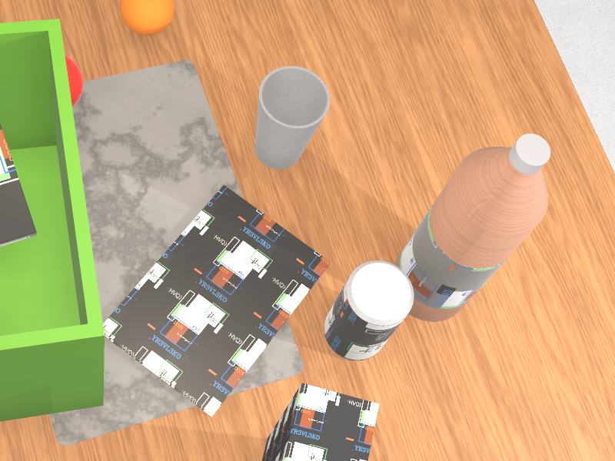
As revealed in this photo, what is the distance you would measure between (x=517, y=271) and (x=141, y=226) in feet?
1.36

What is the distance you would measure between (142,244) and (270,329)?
16.1cm

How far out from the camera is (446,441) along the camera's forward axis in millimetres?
1104

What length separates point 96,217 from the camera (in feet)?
3.72

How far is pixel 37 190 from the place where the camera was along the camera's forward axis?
3.714 ft

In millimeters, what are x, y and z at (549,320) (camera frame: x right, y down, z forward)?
(263, 98, 1179)

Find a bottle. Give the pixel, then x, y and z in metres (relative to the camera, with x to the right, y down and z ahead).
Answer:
(475, 225), at (0.147, -0.004, 0.945)

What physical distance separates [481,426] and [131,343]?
1.210 feet

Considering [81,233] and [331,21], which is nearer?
[81,233]

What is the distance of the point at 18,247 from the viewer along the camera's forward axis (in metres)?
1.10

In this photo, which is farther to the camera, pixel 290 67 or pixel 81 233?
pixel 290 67

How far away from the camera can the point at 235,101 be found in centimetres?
122.0

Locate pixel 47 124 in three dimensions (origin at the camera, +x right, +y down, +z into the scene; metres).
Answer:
(-0.267, -0.109, 1.111)

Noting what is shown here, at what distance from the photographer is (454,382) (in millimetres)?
1131

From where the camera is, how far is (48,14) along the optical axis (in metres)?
1.22

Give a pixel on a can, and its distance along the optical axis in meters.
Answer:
(368, 310), 1.014 meters

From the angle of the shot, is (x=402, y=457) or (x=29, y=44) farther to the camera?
(x=402, y=457)

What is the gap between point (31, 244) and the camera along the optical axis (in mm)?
1107

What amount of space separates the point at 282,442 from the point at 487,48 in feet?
2.01
